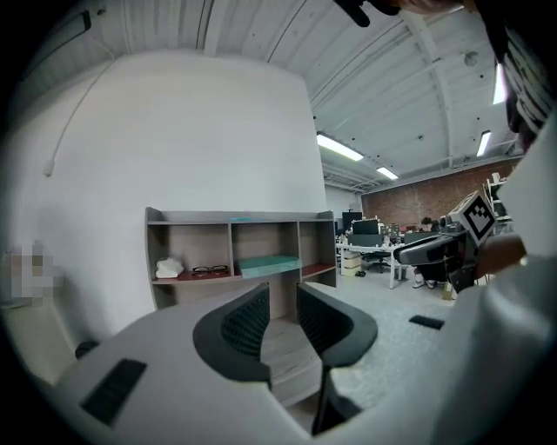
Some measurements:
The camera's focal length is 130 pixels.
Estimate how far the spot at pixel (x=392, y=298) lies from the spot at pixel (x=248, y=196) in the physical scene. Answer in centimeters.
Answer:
255
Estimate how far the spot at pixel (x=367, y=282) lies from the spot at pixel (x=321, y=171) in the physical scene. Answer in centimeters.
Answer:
268
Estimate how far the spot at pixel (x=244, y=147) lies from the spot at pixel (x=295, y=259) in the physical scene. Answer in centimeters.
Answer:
64
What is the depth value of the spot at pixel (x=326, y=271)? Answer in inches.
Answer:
30
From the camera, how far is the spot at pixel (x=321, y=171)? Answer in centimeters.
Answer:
90
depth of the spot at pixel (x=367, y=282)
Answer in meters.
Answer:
2.33
